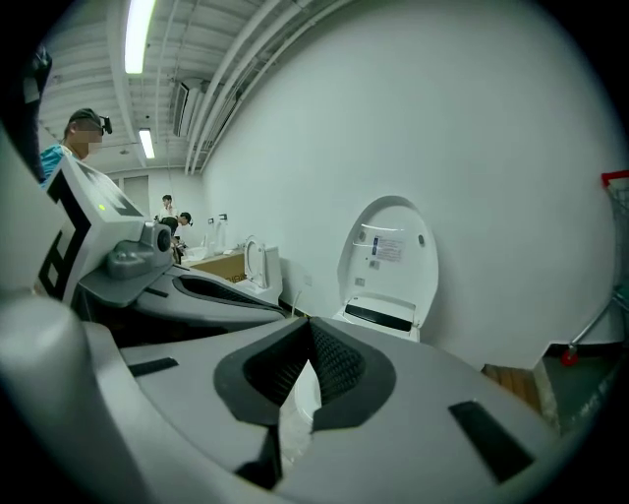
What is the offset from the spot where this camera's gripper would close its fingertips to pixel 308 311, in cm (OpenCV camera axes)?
(-3.0, 50.2, 111.2)

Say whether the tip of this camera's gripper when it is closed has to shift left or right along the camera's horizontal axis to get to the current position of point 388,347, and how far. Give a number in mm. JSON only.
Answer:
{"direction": "right", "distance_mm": 45}

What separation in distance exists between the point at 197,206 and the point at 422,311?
484.1cm

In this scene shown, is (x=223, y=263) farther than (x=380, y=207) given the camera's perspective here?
Yes

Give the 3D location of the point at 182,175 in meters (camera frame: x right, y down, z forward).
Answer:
(-3.619, -1.982, 3.126)

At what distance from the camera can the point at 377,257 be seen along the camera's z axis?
648 millimetres

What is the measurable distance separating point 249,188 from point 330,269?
4.374ft

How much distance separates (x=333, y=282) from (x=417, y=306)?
0.541 m

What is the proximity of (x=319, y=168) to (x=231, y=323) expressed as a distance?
1.007 meters

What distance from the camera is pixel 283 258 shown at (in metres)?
1.334

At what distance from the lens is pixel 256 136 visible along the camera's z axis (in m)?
1.371

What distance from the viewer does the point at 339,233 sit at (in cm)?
88.6

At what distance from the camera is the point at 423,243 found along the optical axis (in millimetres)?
520

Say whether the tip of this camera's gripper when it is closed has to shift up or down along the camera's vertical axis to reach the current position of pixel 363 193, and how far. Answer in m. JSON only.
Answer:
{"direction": "up", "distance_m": 0.336}

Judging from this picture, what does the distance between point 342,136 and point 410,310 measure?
97.8 centimetres

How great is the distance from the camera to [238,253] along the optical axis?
134.7cm

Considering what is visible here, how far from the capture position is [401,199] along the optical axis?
566 millimetres

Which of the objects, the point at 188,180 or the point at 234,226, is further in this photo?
the point at 188,180

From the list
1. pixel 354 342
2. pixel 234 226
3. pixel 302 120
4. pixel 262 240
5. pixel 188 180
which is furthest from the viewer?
pixel 188 180

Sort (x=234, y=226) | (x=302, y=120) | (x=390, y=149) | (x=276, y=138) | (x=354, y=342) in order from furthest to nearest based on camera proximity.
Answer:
(x=234, y=226), (x=276, y=138), (x=302, y=120), (x=390, y=149), (x=354, y=342)

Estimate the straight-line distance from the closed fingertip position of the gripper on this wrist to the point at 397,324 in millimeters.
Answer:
601

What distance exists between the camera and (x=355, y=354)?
62 millimetres

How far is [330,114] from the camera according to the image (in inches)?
30.38

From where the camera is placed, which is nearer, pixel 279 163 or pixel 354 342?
pixel 354 342

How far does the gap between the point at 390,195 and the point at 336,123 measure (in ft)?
1.958

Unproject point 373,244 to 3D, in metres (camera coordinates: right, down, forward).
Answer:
(0.285, -0.011, 0.660)

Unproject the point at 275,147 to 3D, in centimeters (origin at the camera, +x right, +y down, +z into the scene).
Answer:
(-33.0, -89.9, 117.8)
